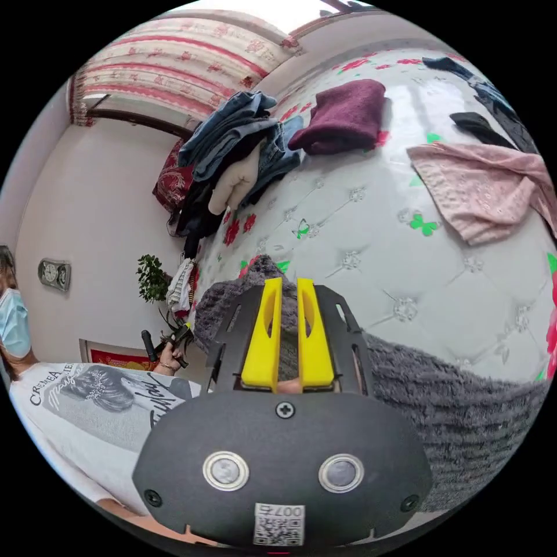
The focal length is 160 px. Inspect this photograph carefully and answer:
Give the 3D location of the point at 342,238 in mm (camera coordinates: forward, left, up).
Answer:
(271, -109, 81)

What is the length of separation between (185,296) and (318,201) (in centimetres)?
99.2

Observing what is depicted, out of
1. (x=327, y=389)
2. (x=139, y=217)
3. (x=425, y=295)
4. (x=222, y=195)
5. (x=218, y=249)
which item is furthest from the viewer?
(x=139, y=217)

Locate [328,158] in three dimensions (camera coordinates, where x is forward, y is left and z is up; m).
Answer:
(0.333, -0.123, 0.319)

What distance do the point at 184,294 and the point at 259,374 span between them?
1.10m

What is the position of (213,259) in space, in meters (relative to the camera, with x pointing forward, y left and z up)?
(0.816, 0.350, 0.129)

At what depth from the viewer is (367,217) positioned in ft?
0.78

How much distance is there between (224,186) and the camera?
50.7 cm

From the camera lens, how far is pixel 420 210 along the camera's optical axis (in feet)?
0.56

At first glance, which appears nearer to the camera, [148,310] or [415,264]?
[415,264]

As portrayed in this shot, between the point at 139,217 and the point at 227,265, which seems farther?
the point at 139,217

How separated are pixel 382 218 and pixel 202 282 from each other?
36.77 inches

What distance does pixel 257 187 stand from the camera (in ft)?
1.71

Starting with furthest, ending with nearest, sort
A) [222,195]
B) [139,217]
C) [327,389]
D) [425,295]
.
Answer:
[139,217]
[222,195]
[425,295]
[327,389]

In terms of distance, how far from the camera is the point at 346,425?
38 millimetres

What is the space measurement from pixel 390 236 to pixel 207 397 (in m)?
0.27

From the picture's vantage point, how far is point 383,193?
0.718 ft

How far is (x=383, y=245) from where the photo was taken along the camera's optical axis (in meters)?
0.21

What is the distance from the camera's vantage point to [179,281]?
956 millimetres

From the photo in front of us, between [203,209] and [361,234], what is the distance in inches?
29.48

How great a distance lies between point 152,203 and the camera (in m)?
1.29

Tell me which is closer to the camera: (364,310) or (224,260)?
(364,310)

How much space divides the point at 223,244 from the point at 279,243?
0.45 m
